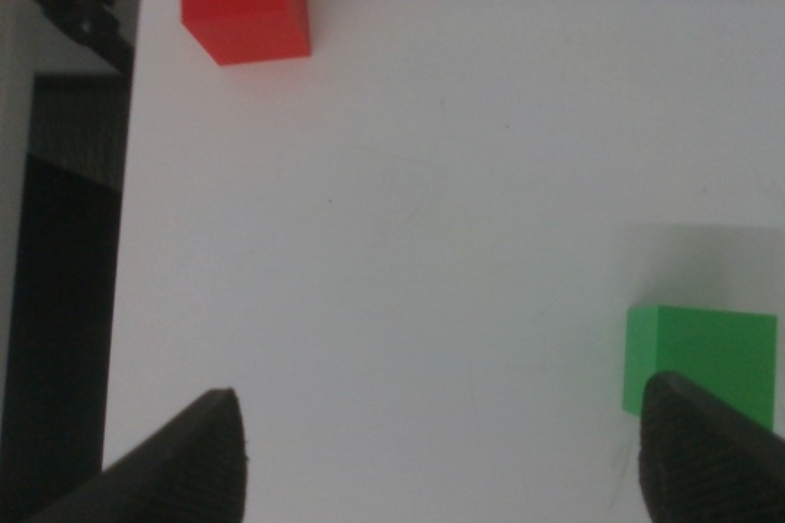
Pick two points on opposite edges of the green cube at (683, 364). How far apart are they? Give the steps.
Actual size ≈ 6.6 cm
Edges: (623, 359), (775, 373)
Size in the image = √((775 − 623)² + (373 − 359)²) = 153 px
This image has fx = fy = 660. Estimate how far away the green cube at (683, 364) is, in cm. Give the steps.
Distance from the camera = focal length × actual size ÷ size in the image = 660 × 6.6 ÷ 153 = 28.5 cm
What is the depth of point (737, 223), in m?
0.332
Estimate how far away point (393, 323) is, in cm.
33.8
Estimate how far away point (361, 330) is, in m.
0.339
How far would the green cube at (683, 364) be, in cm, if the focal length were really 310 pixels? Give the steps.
Distance from the camera = focal length × actual size ÷ size in the image = 310 × 6.6 ÷ 153 = 13.4 cm
